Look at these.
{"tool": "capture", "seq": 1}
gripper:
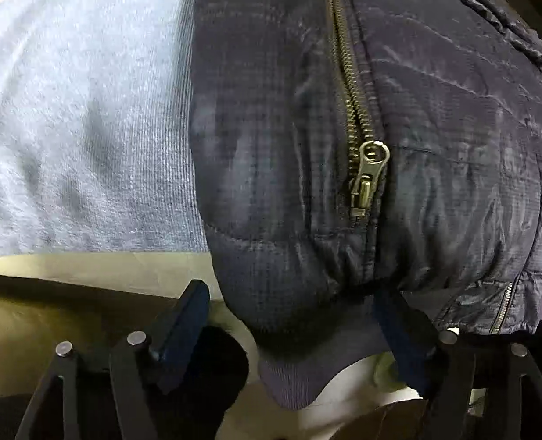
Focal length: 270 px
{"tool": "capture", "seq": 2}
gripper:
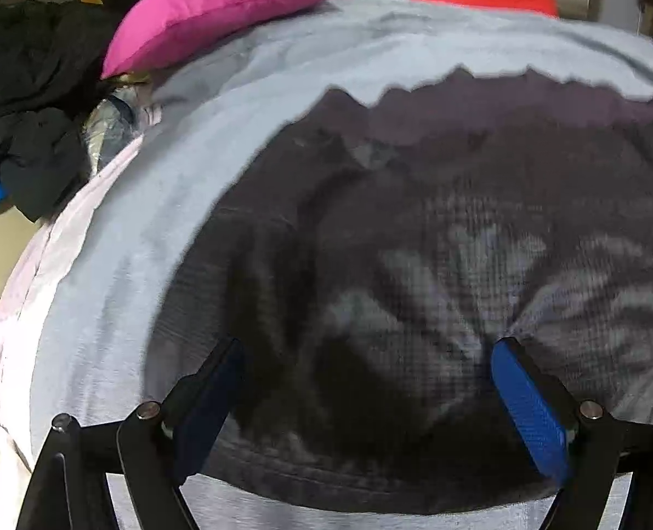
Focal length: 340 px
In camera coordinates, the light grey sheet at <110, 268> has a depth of 29.1cm.
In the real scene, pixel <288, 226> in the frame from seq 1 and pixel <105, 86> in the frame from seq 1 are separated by 10.9cm, point to point.
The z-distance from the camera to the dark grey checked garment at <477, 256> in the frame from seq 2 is 12.0cm.
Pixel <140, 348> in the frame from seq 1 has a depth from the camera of 6.5cm.
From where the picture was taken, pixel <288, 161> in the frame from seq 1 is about 9.1cm away.
